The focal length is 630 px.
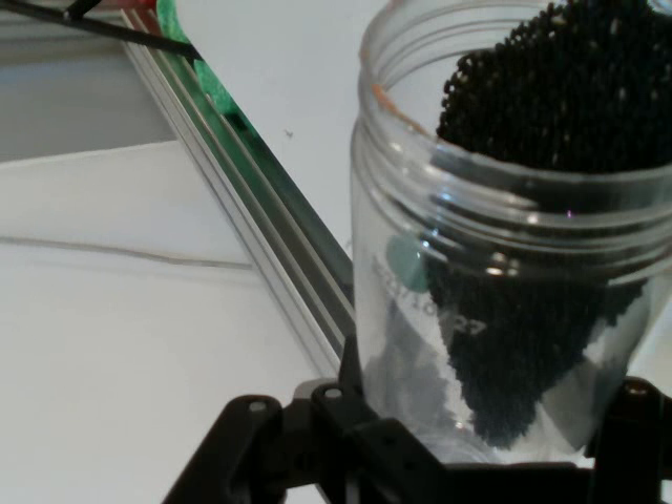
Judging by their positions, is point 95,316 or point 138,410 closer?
point 138,410

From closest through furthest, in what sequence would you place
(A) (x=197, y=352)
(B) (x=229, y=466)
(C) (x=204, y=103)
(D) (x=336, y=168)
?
(B) (x=229, y=466), (D) (x=336, y=168), (A) (x=197, y=352), (C) (x=204, y=103)

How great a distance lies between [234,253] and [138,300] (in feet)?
0.433

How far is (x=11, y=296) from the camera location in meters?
0.675

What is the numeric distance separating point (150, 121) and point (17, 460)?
534mm

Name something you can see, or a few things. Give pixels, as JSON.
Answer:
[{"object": "jar", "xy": [504, 264]}, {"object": "black grains", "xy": [567, 95]}]

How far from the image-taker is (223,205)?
2.671ft

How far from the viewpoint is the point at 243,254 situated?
0.784 m

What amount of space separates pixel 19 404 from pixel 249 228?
0.303 meters

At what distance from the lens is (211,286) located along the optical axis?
74.3cm

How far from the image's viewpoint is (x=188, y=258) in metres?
0.764

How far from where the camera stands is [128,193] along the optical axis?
2.700ft

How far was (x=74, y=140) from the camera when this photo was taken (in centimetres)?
87.6

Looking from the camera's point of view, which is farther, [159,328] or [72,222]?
[72,222]

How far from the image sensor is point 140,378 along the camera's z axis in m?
0.642

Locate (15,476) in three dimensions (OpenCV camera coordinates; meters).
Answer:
(-0.275, 0.193, 0.548)

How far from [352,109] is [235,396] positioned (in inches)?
12.66

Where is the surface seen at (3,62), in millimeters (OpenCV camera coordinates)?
(-498, -284, 960)
